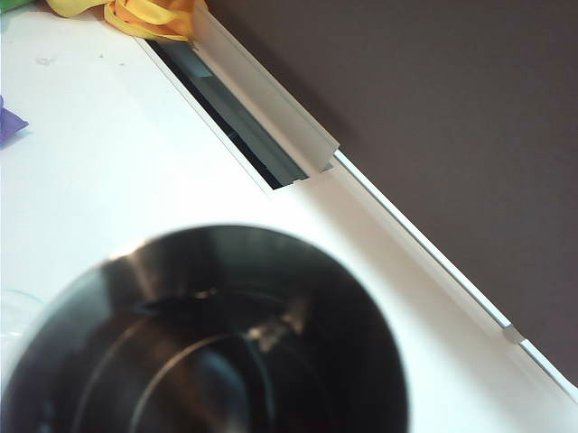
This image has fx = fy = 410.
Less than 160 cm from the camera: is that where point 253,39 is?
yes
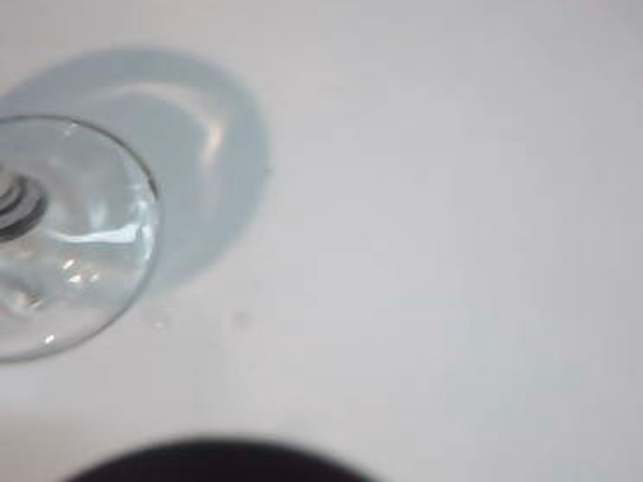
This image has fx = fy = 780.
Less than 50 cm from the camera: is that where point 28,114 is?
yes
